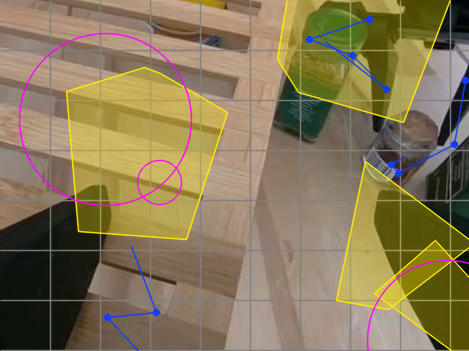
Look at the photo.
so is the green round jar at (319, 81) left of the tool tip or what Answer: no
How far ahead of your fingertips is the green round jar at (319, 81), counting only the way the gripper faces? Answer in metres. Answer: about 0.193 meters
